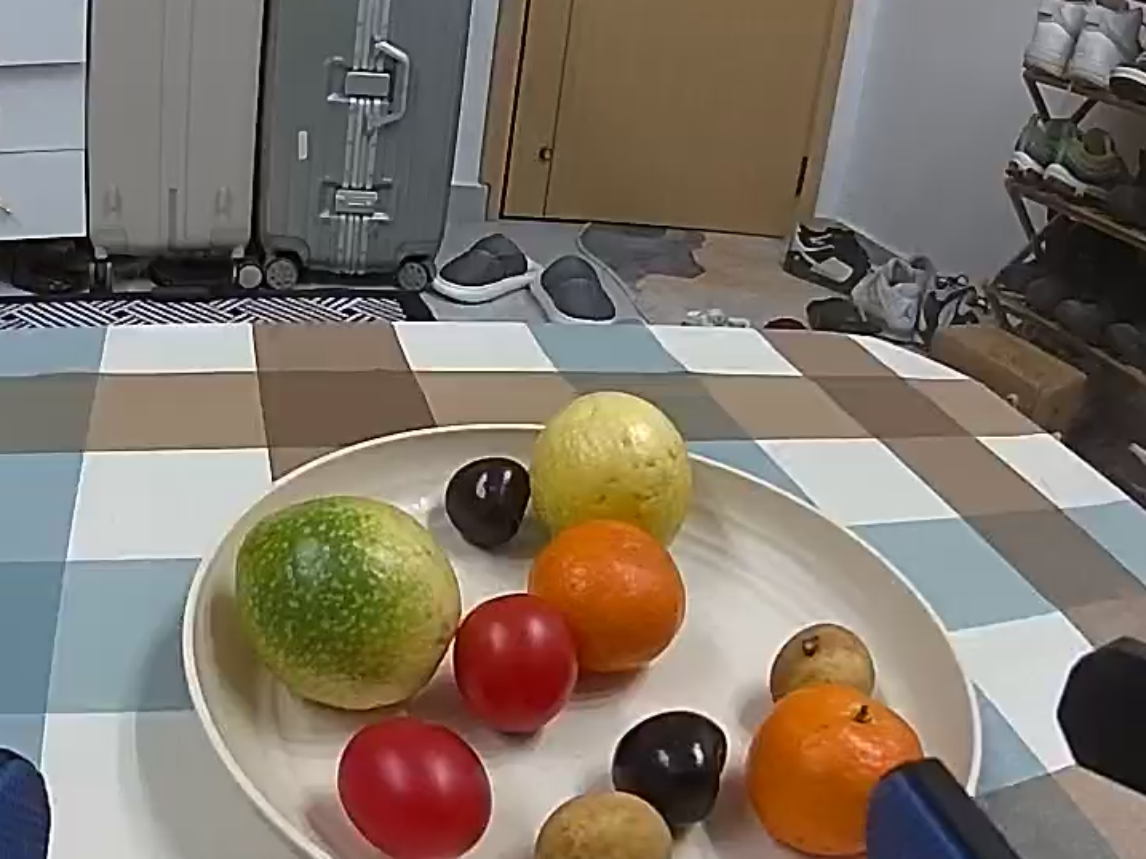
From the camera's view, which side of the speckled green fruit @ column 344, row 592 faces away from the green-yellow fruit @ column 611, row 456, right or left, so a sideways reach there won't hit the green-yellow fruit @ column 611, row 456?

left

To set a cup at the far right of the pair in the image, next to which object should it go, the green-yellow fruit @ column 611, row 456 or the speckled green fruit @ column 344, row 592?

the green-yellow fruit

